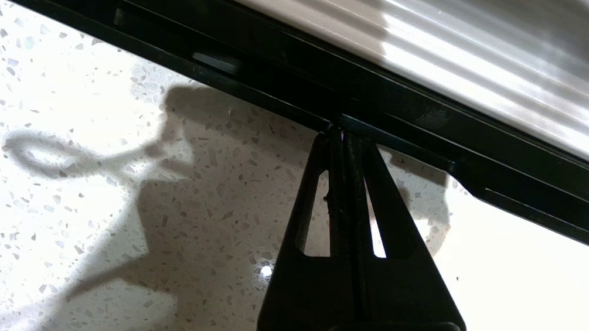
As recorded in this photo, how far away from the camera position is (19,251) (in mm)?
183

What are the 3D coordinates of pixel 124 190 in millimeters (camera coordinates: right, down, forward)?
(-75, 11, 172)

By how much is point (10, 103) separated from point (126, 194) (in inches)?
2.36

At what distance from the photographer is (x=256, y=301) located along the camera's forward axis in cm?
18.8

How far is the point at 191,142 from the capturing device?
0.164 meters

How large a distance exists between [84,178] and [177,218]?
4.4 cm

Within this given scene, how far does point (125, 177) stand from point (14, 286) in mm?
83

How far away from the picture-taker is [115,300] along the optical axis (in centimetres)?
18.9

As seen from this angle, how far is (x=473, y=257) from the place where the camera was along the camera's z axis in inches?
6.77

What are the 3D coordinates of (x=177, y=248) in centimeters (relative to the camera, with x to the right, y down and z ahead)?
(-5.4, 3.8, 18.0)

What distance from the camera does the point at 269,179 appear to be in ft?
0.548

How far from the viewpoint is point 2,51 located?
158 millimetres

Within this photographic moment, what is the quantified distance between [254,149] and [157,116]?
0.140 feet

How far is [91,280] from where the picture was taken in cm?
18.6

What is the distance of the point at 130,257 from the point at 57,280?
0.039 m

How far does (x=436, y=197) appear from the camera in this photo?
0.162m

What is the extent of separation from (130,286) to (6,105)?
0.096 meters

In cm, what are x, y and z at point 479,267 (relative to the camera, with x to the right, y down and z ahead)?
(8.6, 4.7, 17.4)
